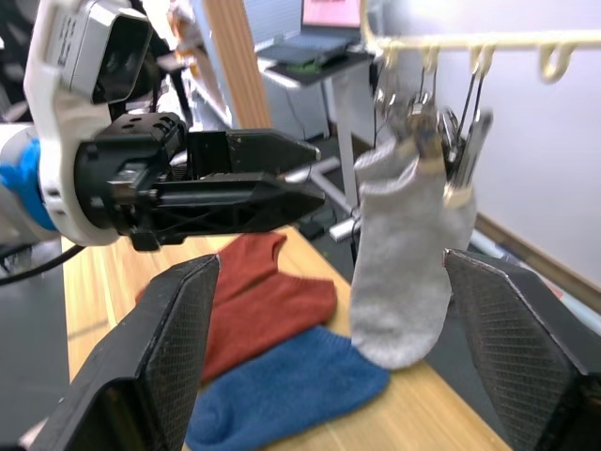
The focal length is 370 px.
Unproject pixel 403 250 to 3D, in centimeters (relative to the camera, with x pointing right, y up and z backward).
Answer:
(8.3, -2.3, -30.1)

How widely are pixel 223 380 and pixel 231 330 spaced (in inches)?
2.11

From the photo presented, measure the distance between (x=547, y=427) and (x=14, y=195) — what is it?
0.205m

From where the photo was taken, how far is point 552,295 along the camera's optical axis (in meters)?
0.070

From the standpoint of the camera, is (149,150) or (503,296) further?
(149,150)

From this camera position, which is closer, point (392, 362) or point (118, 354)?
point (118, 354)

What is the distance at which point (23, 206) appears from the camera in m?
0.166

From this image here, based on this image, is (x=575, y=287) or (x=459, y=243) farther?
(x=575, y=287)

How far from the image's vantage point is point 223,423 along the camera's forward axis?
30.2 cm

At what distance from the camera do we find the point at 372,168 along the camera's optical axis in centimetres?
29.0

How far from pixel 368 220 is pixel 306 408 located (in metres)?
0.167

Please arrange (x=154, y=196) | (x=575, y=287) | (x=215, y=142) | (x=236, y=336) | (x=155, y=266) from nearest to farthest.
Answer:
(x=154, y=196), (x=215, y=142), (x=236, y=336), (x=155, y=266), (x=575, y=287)

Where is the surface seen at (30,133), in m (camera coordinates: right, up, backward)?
(-0.128, 0.042, -0.170)

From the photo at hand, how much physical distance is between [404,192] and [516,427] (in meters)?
0.213

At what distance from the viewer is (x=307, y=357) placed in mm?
348

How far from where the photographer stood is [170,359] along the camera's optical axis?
0.221 ft

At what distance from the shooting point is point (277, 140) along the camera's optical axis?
0.206 m

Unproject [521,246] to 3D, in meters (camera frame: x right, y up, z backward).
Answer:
(0.668, -0.073, -1.106)

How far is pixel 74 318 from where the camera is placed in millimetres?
414

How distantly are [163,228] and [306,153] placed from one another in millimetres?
98

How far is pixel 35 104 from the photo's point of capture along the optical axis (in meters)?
0.150

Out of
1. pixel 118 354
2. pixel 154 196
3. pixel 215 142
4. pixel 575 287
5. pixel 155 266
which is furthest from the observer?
pixel 575 287

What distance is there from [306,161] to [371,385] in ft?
0.691
